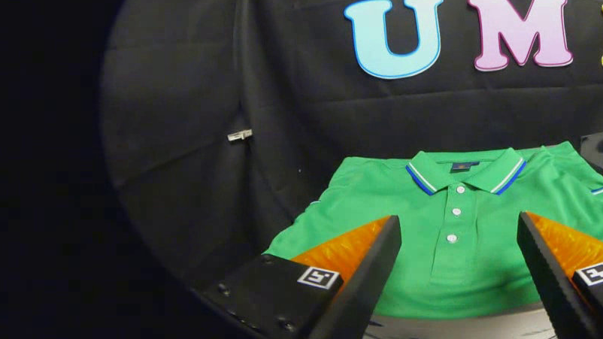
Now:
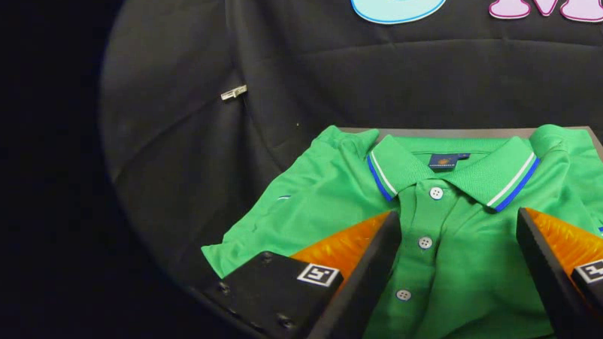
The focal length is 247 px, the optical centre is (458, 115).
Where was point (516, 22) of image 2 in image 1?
[497, 73]
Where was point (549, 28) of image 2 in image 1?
[525, 76]
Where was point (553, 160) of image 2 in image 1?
[543, 161]
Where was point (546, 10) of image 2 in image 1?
[522, 60]
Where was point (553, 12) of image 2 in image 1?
[527, 61]
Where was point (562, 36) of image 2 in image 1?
[537, 81]
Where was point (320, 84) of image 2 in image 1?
[325, 132]
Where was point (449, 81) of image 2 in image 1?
[443, 127]
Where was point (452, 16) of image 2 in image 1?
[443, 70]
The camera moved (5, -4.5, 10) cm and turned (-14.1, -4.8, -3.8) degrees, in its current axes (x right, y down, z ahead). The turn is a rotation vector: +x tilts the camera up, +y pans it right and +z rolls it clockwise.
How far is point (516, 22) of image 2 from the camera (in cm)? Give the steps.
In image 1: (497, 73)
Lens distortion: too large to triangulate
Depth ≈ 65.5 cm
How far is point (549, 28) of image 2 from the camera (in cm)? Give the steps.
In image 1: (525, 76)
Lens distortion: too large to triangulate
Depth ≈ 65.6 cm
